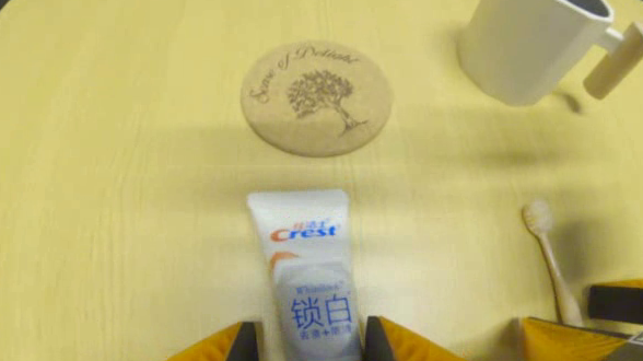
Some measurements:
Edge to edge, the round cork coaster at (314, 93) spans 9.0 centimetres.
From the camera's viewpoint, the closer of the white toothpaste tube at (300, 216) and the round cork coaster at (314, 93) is the white toothpaste tube.
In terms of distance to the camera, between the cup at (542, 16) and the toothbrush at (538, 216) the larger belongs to the toothbrush.
